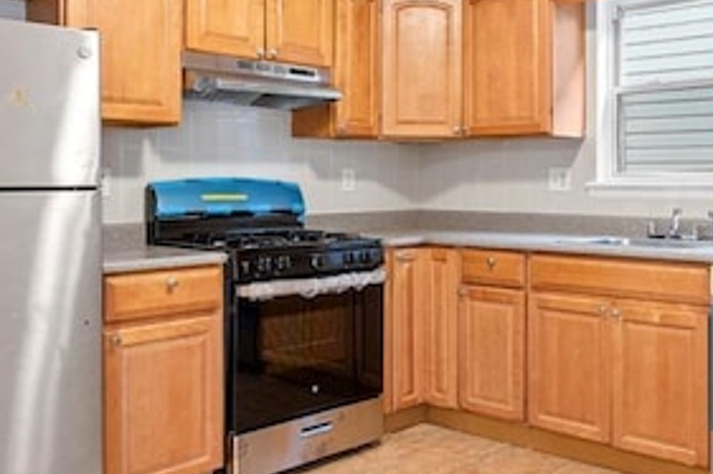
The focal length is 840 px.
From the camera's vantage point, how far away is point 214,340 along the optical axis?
3.24 metres

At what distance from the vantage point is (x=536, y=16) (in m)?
3.83

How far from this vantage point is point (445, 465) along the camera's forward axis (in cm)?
351

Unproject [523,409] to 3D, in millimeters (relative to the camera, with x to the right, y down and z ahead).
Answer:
(738, 752, 3618)

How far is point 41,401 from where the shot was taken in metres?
2.67

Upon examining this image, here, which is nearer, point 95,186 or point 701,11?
point 95,186

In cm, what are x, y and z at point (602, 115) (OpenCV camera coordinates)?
(121, -60, 395)

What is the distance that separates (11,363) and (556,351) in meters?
2.00

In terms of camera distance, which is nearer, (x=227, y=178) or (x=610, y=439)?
(x=610, y=439)

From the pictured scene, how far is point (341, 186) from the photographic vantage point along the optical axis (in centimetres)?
443

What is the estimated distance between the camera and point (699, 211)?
356cm

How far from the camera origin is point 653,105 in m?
3.82

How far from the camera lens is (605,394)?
329cm

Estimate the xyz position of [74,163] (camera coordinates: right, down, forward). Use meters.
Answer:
(-0.82, -0.23, 2.69)

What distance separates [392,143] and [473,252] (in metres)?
1.09

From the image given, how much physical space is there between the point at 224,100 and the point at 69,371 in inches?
57.1

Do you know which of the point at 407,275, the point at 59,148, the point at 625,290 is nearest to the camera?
the point at 59,148

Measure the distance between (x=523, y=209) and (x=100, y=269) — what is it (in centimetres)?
227

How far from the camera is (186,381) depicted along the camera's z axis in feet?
10.4

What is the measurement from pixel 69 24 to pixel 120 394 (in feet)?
4.35

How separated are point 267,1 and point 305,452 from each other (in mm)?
1920

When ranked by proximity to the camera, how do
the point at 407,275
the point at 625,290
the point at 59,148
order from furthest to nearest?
1. the point at 407,275
2. the point at 625,290
3. the point at 59,148
